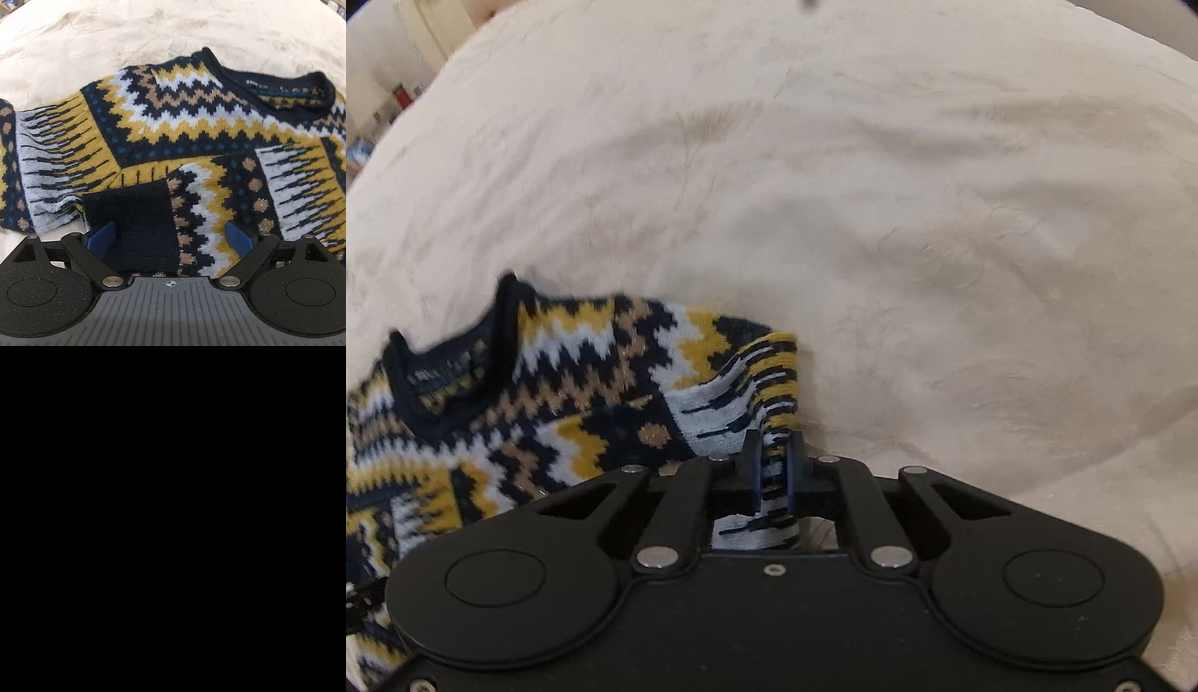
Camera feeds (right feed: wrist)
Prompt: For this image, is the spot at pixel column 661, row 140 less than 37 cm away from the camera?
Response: yes

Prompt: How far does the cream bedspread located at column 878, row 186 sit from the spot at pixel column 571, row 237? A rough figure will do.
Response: about 18 cm

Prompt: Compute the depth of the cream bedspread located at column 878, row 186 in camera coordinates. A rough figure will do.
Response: about 19 cm

